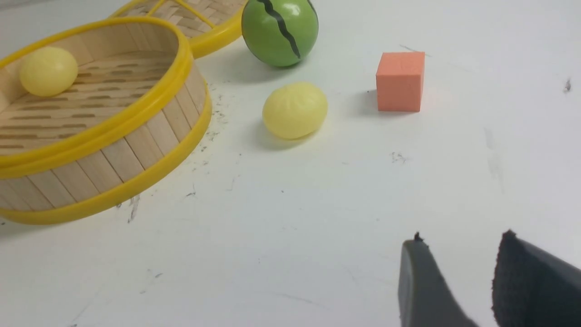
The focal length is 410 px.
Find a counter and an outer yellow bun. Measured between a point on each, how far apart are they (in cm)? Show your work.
Counter: pixel (317, 195), depth ≈ 28.5 cm
Outer yellow bun: pixel (295, 110), depth ≈ 30.9 cm
Difference across the image ≈ 6.5 cm
Depth difference = 30.9 − 28.5 = 2.4 cm
Total distance = √(difference across the image² + depth difference²) = √(6.5² + 2.4²) = 6.9 cm
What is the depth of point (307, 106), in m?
0.310
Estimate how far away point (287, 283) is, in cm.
24.2
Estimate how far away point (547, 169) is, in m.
0.257
